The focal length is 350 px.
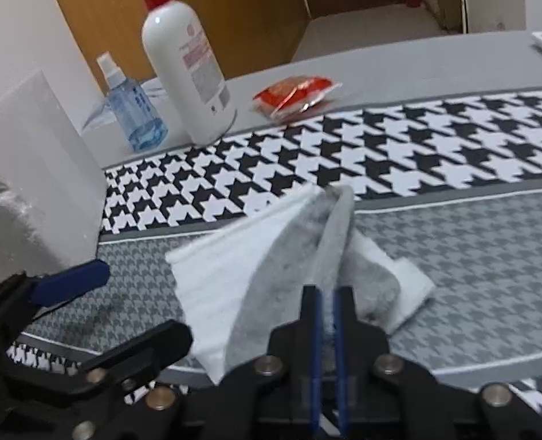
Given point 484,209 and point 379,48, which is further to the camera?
point 379,48

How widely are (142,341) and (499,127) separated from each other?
27.2cm

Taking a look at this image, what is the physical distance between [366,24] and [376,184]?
10.254 feet

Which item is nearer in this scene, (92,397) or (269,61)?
(92,397)

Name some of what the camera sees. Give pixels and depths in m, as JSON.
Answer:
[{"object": "white cloth", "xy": [216, 274], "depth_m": 0.219}, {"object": "grey cloth", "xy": [263, 303], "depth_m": 0.163}]

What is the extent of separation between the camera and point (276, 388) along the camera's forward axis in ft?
0.254

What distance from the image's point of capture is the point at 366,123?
0.282 meters

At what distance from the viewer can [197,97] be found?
31.8 centimetres

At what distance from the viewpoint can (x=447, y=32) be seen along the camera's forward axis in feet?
6.982

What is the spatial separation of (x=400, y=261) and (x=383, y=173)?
0.079 m

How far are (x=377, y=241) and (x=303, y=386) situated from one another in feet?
0.439

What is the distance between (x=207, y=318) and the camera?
19.9 centimetres

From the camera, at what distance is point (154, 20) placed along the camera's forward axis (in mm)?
271

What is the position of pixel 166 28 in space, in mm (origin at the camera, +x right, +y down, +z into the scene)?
(-100, -169, 273)

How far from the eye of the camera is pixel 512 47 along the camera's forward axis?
300 millimetres

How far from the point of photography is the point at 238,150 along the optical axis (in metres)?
0.324

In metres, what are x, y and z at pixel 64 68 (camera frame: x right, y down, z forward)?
(-0.981, -0.665, 1.305)

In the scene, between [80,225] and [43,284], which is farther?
[80,225]
